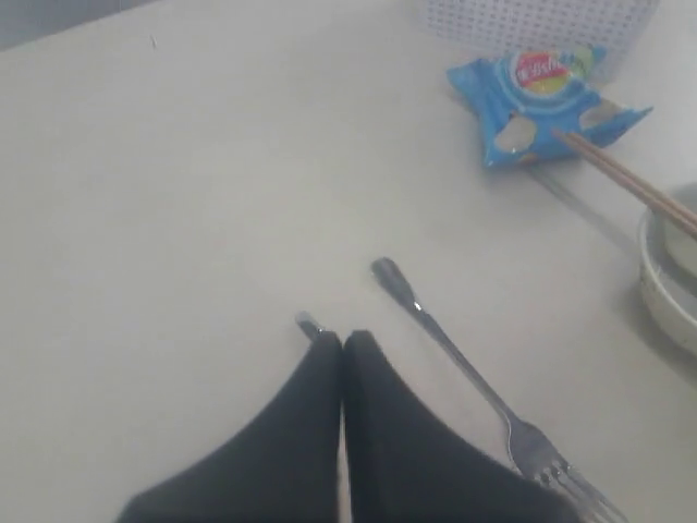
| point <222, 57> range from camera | 52.8 cm. |
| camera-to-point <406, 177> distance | 42.9 cm. |
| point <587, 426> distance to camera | 31.4 cm. |
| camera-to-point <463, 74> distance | 44.8 cm. |
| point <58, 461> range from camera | 30.1 cm. |
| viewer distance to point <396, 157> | 44.3 cm. |
